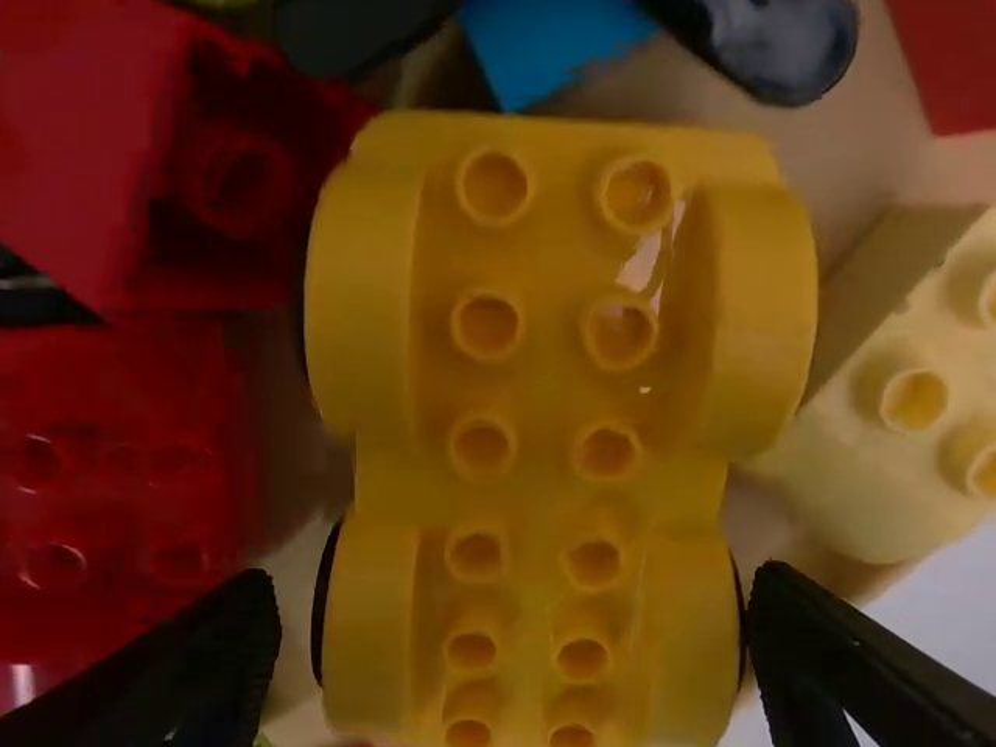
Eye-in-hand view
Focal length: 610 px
**For the fingertips to meet the pale yellow brick at pixel 911,382, what sideways, vertical and forward/back shift is required? No need to be exact.**
Move 5 centimetres to the right, 4 centimetres up and 0 centimetres back.

**Please report the distance between the fingertips and the blue brick at pixel 553,39. No need to be exact.**
8 centimetres away.

